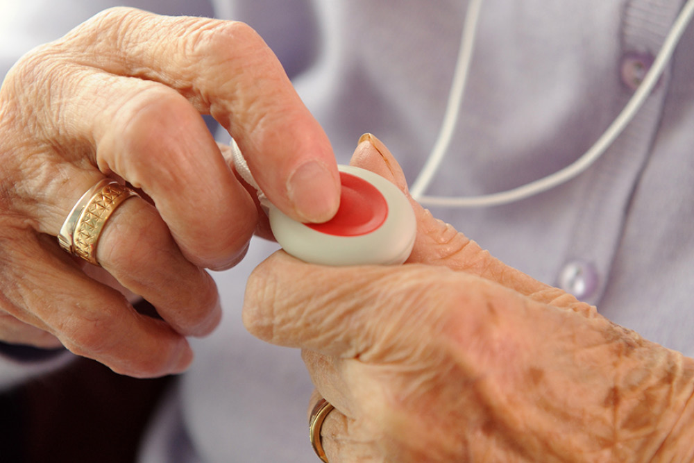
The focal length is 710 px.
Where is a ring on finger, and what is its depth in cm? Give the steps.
Location: (91, 218)
Endpoints: (69, 252), (116, 181)
Span in the image = √((116 - 69)² + (252 - 181)²) = 85 px
Real span ≈ 2.2 cm
Depth = focal length × real span / span in the image = 710 × 2.2 / 85 = 18.4 cm
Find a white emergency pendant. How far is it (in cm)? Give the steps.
Location: (352, 225)
Endpoints: (261, 203), (416, 231)
Span in the image = √((416 - 261)² + (231 - 203)²) = 158 px
Real span ≈ 3.6 cm
Depth = focal length × real span / span in the image = 710 × 3.6 / 158 = 16.2 cm
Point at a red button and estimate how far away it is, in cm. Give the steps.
Location: (355, 209)
Endpoints: (326, 234), (377, 189)
Span in the image = √((377 - 326)² + (234 - 189)²) = 68 px
Real span ≈ 1.6 cm
Depth = focal length × real span / span in the image = 710 × 1.6 / 68 = 16.7 cm
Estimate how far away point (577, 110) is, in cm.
25.7
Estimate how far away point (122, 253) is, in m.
0.18
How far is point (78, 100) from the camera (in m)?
0.18
